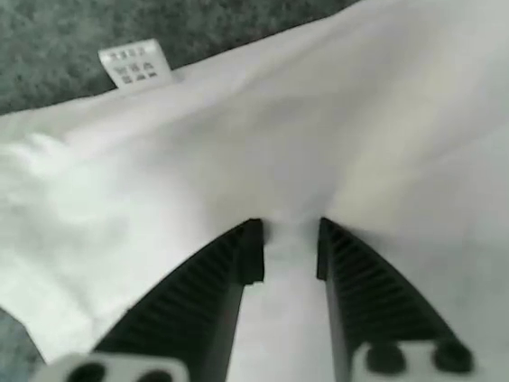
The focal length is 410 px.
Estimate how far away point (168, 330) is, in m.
0.085
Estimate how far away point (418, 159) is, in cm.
12.5
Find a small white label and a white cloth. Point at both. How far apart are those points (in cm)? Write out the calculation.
Small white label: at (133, 60), depth ≈ 10.9 cm
White cloth: at (410, 117), depth ≈ 12.2 cm
Difference across the image ≈ 7.9 cm
Depth difference = 12.2 − 10.9 = 1.3 cm
Straight-line distance = √(difference across the image² + depth difference²) = √(7.9² + 1.3²) = 8.0 cm
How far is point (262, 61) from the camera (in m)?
0.115
